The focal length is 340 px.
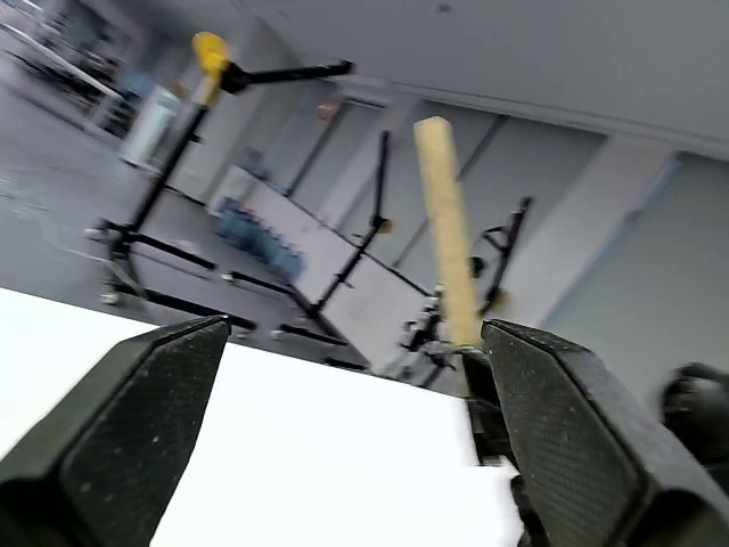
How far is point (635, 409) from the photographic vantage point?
0.184 feet

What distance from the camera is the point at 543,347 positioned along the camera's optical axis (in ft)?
0.231

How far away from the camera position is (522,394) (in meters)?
0.078

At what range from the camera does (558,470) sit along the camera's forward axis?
0.064 meters

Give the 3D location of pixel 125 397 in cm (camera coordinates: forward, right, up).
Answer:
(5.9, -4.1, -1.7)

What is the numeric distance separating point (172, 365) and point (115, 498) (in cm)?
2.5

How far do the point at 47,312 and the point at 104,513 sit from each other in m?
0.390

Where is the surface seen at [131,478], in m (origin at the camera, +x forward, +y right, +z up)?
(0.061, -0.041, -0.032)

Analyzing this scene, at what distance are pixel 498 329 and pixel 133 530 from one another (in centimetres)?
8.9

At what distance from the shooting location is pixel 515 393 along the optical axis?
0.082 metres

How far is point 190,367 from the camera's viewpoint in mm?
80

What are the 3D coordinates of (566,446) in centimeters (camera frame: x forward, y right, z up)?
(6.2, 3.6, -2.6)

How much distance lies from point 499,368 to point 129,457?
83 millimetres

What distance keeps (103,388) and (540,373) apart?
0.081m

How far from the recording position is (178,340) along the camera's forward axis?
75 millimetres

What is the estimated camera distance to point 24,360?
0.276 m

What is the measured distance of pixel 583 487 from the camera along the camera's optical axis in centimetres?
5.7
